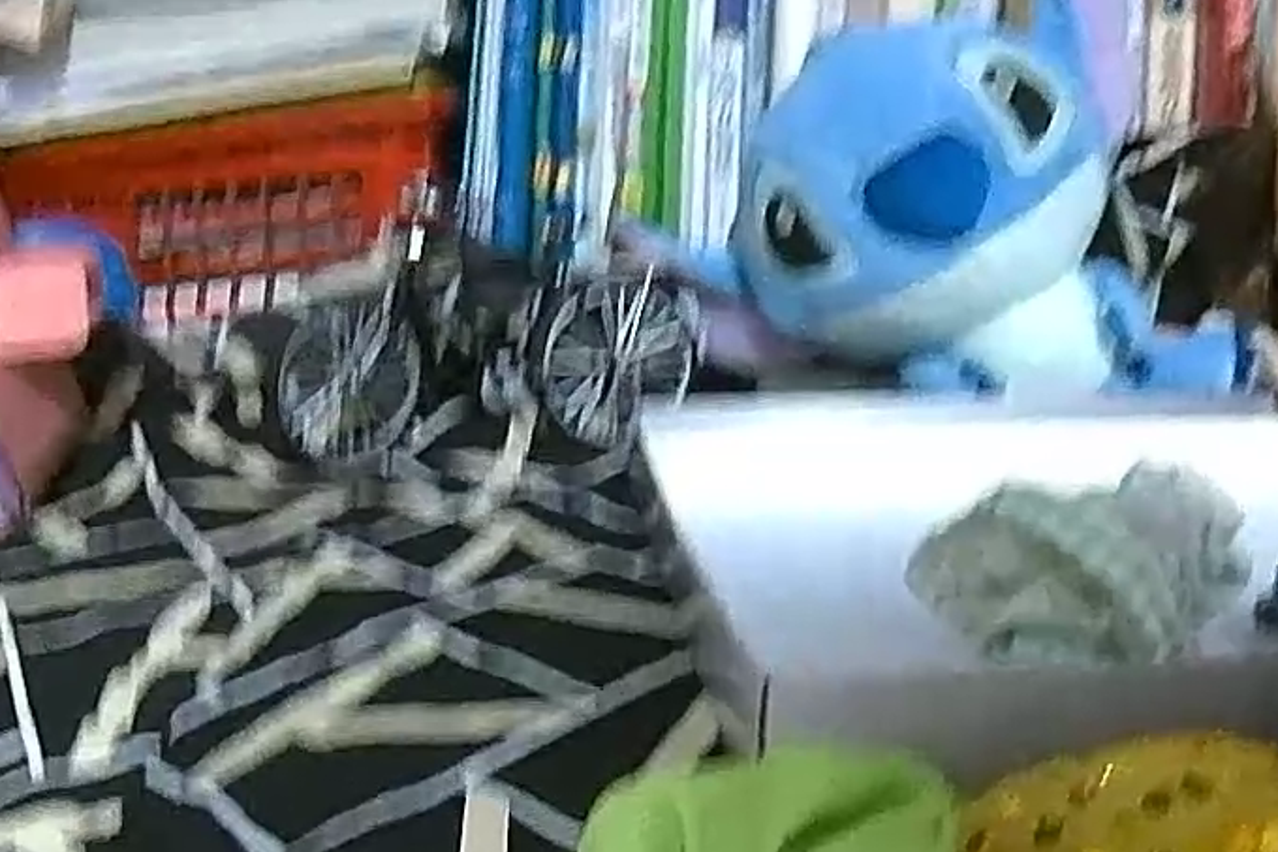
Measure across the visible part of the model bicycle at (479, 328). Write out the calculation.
Physical span ≈ 16.8 cm
Endpoints: (291, 339), (698, 317)
Span in pixels = √((698 - 291)² + (339 - 317)²) = 408 px
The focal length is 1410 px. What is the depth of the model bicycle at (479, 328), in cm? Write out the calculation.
Distance from the camera = focal length × physical span / span in pixels = 1410 × 16.8 / 408 = 58.1 cm
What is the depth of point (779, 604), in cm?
40.3
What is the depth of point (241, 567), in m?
0.414
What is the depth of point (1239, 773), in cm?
24.9
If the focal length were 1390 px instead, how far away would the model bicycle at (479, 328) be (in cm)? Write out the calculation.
Distance from the camera = focal length × physical span / span in pixels = 1390 × 16.8 / 408 = 57.2 cm
